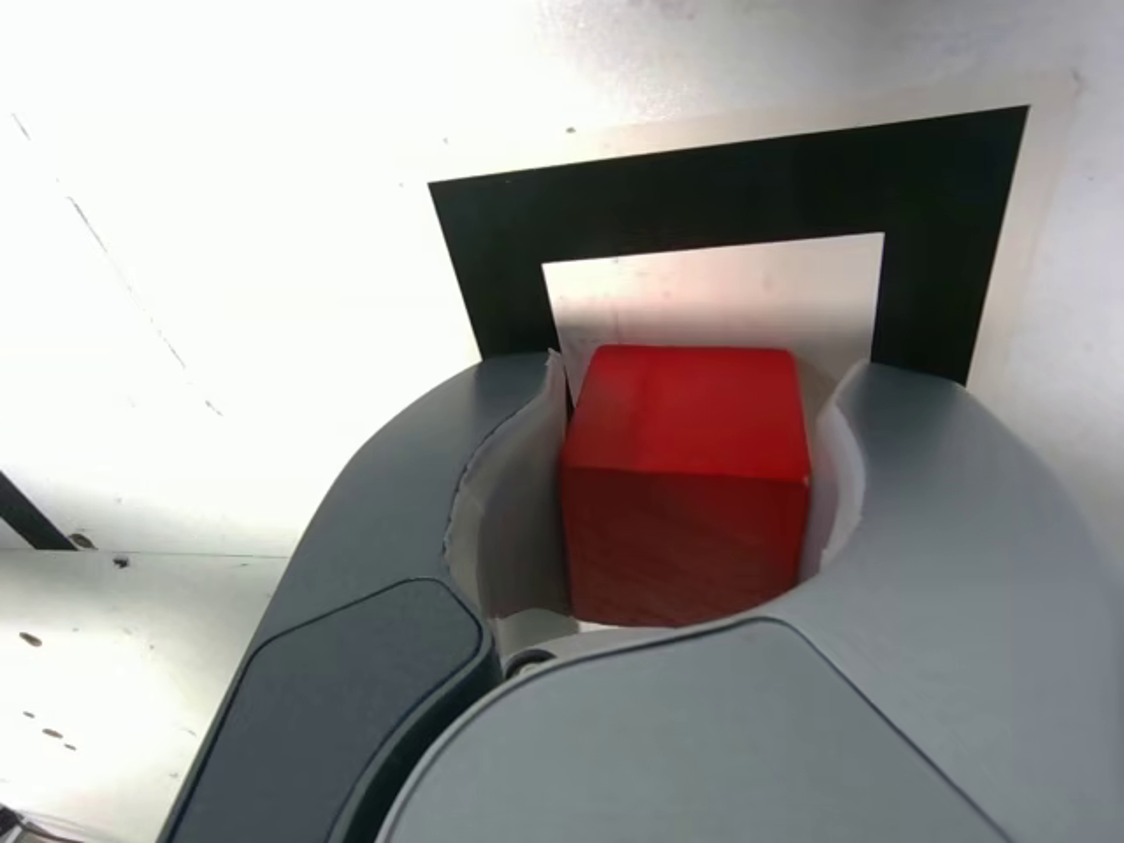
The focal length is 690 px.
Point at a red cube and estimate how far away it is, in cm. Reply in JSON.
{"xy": [685, 469], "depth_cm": 10.9}
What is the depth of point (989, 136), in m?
0.105
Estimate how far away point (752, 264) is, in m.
0.125
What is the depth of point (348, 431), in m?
0.173
